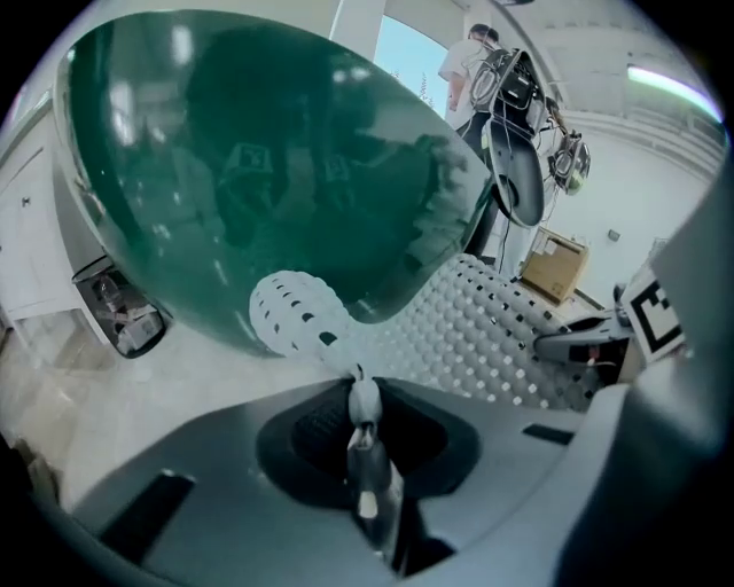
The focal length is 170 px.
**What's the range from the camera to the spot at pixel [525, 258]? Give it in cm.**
Around 113.3 centimeters.

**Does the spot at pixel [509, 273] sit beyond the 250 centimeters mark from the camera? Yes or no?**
No.

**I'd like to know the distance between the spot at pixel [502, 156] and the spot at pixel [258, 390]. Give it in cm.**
Around 110.8 centimeters.

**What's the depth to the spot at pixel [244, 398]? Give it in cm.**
Around 28.1 centimeters.

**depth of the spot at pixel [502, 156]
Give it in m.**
Around 0.483 meters.

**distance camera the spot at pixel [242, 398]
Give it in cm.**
Around 28.0 centimeters.

